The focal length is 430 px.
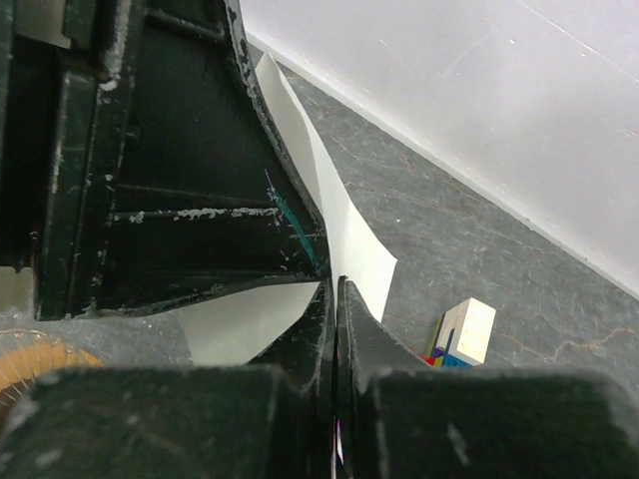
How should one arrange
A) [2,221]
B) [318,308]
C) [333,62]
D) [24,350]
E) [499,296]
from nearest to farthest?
[2,221] → [318,308] → [24,350] → [499,296] → [333,62]

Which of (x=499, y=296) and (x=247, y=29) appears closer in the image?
(x=499, y=296)

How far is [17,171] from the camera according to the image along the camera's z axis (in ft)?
0.270

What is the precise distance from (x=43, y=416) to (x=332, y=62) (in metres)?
0.665

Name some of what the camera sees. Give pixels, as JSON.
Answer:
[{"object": "white paper coffee filter", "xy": [350, 225]}]

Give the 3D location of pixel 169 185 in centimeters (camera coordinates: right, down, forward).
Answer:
(-3.5, -1.3, 10.3)

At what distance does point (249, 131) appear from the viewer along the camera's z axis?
0.108 m

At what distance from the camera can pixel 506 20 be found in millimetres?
471

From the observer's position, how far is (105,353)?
1.413ft

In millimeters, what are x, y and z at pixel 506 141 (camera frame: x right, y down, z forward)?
(256, -135, 576)

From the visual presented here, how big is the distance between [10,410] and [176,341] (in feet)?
0.593

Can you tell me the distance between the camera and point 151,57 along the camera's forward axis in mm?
88

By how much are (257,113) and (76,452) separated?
0.285 feet

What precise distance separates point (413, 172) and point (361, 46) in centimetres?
18.9

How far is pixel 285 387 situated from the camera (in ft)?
0.127

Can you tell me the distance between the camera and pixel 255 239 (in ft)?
0.407

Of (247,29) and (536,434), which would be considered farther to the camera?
(247,29)

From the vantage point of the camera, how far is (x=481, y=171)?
2.068ft
